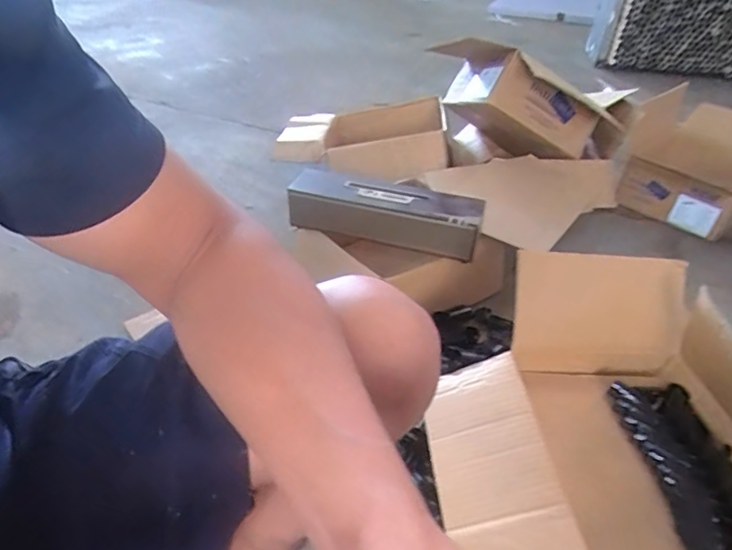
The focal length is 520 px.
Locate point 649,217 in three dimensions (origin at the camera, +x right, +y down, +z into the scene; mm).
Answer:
(800, -163, 1468)

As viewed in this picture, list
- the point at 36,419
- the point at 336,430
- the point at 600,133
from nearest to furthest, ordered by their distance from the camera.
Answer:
1. the point at 336,430
2. the point at 36,419
3. the point at 600,133

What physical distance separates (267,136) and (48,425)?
182.7 centimetres

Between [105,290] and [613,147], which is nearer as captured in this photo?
[105,290]

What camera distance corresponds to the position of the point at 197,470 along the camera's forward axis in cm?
36.2

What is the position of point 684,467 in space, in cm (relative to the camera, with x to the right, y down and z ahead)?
(39.7, 24.0, 64.7)

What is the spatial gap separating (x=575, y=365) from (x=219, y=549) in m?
0.573

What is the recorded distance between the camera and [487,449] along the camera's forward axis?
627mm

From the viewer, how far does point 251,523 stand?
451 mm

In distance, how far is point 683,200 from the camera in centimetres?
135.6

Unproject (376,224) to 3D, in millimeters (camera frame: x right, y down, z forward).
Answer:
(21, -101, 1036)

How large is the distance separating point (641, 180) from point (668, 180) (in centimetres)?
7.4

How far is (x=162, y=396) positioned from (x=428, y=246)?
0.697 m

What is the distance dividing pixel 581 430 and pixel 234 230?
0.594 metres

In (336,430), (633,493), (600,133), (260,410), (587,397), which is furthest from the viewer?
(600,133)

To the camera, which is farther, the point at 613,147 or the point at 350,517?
the point at 613,147

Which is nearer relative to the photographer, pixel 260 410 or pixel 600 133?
pixel 260 410

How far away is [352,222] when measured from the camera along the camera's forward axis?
106.0 cm

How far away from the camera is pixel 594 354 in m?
0.767

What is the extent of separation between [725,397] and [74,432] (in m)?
0.745

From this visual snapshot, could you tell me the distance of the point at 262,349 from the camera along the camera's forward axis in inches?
10.67

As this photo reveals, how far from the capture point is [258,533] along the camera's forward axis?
453mm

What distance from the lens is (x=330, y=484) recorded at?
0.227 meters
